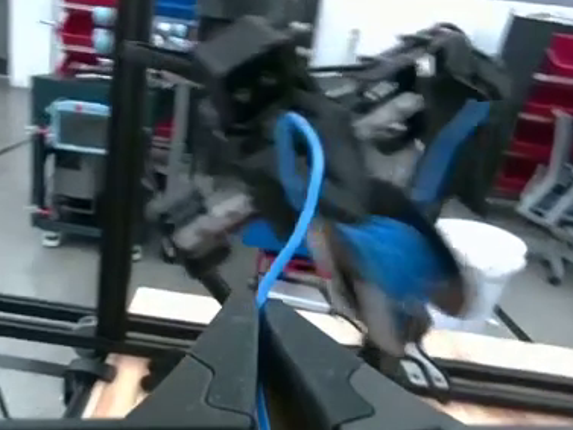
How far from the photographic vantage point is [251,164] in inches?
10.32

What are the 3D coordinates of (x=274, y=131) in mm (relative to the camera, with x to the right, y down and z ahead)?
(-7, -44, 263)

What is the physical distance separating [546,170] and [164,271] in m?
2.655

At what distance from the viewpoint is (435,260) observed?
0.205 metres

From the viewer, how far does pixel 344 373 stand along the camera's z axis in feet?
0.231

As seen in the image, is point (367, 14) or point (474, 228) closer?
point (474, 228)

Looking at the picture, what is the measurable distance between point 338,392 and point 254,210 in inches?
8.85

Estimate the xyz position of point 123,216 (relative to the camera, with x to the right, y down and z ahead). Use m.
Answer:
(-0.188, 0.002, 0.548)

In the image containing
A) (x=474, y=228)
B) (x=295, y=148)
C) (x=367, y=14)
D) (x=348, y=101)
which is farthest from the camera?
(x=367, y=14)

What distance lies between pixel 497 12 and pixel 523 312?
2.964m

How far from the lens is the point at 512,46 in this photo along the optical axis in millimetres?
4231

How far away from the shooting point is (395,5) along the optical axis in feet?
14.917

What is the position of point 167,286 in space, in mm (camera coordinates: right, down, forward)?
(-560, 336, 2254)

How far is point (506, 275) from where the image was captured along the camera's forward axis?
1.798 meters

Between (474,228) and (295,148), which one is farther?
(474,228)

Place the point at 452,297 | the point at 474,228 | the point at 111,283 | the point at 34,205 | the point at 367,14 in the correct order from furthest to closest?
the point at 367,14, the point at 34,205, the point at 474,228, the point at 111,283, the point at 452,297

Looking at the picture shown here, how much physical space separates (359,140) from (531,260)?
3.728 m

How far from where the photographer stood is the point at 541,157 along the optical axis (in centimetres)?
423.4

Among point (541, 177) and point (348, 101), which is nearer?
point (348, 101)

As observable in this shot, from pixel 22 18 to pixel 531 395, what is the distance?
5.955 metres

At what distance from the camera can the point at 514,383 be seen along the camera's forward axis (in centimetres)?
72.4

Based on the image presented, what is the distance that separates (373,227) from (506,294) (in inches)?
122.81

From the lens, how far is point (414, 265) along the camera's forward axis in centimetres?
20.4
